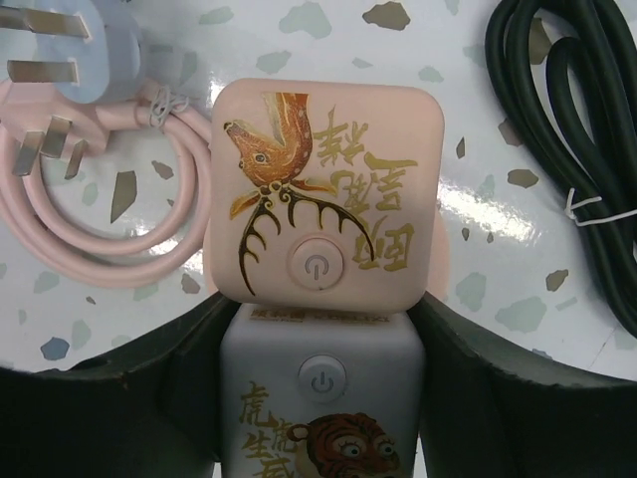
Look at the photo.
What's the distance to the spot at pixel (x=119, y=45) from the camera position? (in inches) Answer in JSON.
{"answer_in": 5.4}
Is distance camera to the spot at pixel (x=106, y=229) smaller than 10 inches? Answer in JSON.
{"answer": true}
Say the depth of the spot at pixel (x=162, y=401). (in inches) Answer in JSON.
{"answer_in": 3.0}
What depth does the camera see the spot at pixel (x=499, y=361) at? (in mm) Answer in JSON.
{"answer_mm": 75}
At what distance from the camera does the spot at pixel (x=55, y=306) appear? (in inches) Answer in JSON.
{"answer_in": 7.7}
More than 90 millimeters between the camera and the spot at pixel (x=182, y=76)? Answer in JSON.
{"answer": true}
